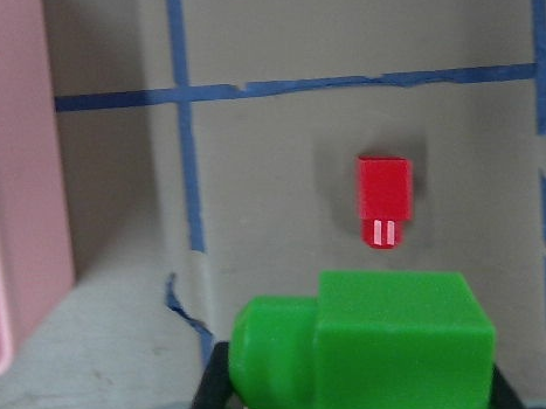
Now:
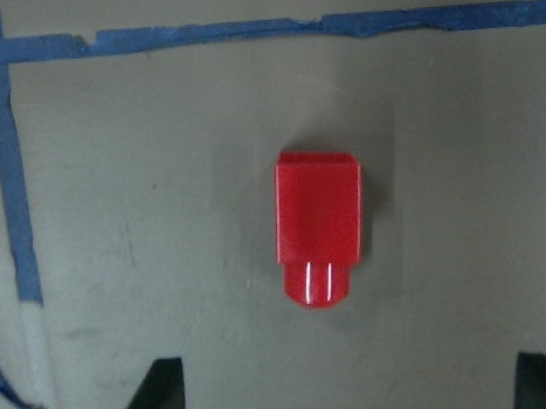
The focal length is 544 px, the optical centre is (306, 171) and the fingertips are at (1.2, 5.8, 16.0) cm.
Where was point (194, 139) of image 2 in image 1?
[303, 148]
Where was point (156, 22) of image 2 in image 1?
[281, 77]
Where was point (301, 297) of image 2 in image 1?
[371, 241]
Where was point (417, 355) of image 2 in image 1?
[444, 286]
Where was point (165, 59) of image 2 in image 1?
[286, 99]
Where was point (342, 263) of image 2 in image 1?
[397, 221]
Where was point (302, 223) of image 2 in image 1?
[374, 196]
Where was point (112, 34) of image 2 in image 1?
[255, 84]
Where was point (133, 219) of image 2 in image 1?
[265, 197]
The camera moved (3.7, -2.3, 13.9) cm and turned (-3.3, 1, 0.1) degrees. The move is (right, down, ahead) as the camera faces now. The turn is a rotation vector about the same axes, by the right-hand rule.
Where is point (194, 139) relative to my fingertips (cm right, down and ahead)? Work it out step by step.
Match in image 1: (303, 148)
Lens distortion: small
With the camera's turn undone = (303, 148) rotated by (3.3, -1, -0.1) degrees = (293, 117)
Disparity in x = 293 − 194 = 99 px
Pixels from centre = 293 − 306 = -13 px
Depth = (focal length × move right − pixels from centre × move ahead) / disparity = (544 × 3.7 − (-13) × 13.9) / 99 = (2012.8 − (-180.7)) / 99 = 2193.5 / 99 = 22.2 cm
Right of the camera = (x − centre x) × depth / focal length = (194 − 306) × 22.2 / 544 = -4.6 cm
Down from the camera = (y − centre y) × depth / focal length = (139 − 171) × 22.2 / 544 = -1.3 cm
Offset = (right, down, depth) − fingertips = (-4.6, -1.3, 22.2) − (1.2, 5.8, 16.0) = (-5.8, -7.1, 6.2) cm
Is that point where the fingertips would close? no
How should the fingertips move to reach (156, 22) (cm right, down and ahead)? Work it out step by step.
Match in image 1: (281, 77)
Lens distortion: small
With the camera's turn undone = (281, 77) rotated by (3.3, -1, -0.1) degrees = (271, 44)
Disparity in x = 271 − 156 = 115 px
Pixels from centre = 271 − 306 = -35 px
Depth = (focal length × move right − pixels from centre × move ahead) / disparity = (544 × 3.7 − (-35) × 13.9) / 115 = (2012.8 − (-486.5)) / 115 = 2499.3 / 115 = 21.7 cm
Right of the camera = (x − centre x) × depth / focal length = (156 − 306) × 21.7 / 544 = -6.0 cm
Down from the camera = (y − centre y) × depth / focal length = (22 − 171) × 21.7 / 544 = -5.9 cm
Offset = (right, down, depth) − fingertips = (-6.0, -5.9, 21.7) − (1.2, 5.8, 16.0) = (-7.2, -11.7, 5.7) cm
Is that point where the fingertips would close? no
